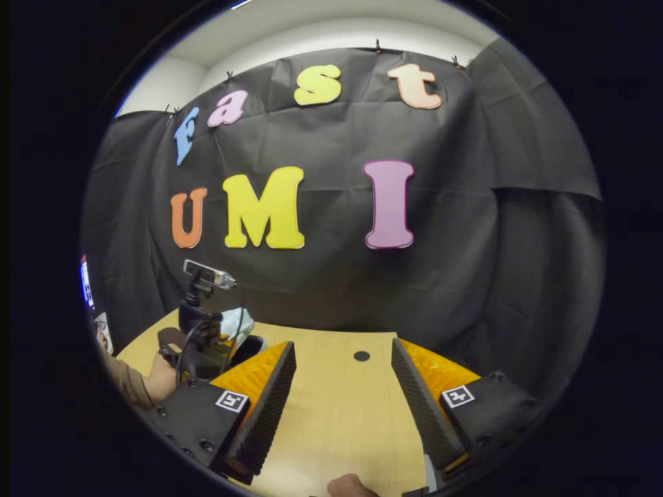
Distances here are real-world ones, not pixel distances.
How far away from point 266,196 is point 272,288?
396 mm

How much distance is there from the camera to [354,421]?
0.397 meters

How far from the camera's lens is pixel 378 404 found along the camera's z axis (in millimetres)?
450

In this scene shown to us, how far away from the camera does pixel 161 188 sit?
37.09 inches

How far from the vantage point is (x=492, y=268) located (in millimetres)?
709

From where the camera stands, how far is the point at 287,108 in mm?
738

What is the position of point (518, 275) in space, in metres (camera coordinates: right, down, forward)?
(0.663, 0.086, 0.601)

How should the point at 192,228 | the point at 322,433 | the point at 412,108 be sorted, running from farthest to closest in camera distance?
the point at 192,228, the point at 412,108, the point at 322,433

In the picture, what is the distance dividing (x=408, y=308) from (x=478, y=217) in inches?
18.14

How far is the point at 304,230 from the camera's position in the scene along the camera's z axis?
792 mm

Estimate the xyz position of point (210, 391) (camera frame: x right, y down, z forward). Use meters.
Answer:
(-0.052, 0.066, 0.067)

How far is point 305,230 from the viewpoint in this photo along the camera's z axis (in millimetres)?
792

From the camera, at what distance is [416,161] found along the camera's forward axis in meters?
0.687

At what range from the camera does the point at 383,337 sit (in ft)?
2.538

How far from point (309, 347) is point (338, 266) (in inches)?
13.65

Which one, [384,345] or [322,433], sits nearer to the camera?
[322,433]

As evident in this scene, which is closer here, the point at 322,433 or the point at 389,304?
the point at 322,433

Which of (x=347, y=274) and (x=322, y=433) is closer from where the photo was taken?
(x=322, y=433)

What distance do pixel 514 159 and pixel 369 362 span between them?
3.106 ft

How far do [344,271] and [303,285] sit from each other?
0.540 feet

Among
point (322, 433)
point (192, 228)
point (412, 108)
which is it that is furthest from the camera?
point (192, 228)

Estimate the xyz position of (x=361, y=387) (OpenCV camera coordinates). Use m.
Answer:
(0.084, 0.445, 0.527)

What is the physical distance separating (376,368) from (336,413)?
0.227 m
